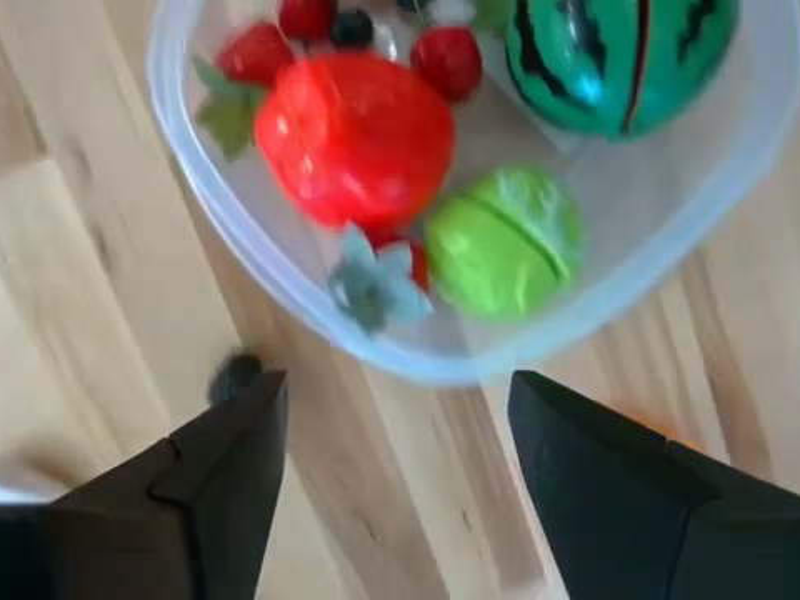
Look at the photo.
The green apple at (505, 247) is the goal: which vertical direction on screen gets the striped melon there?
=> down
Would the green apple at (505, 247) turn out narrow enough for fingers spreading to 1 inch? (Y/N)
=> N
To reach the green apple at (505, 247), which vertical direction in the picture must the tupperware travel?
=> up
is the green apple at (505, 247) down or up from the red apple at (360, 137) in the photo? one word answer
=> down
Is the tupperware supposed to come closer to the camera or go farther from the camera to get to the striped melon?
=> closer
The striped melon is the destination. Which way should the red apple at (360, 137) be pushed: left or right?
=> right
